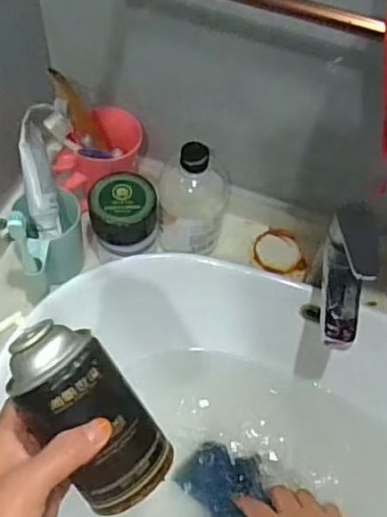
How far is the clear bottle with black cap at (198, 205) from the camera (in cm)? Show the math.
Endpoints: (193, 141), (193, 254)
Real size ≈ 13.0 cm
Size in the image = 254 - 141 = 113 px
Focal length ≈ 600 px
Distance from the camera = focal length · real size / size in the image = 600 · 13.0 / 113 = 69.0 cm
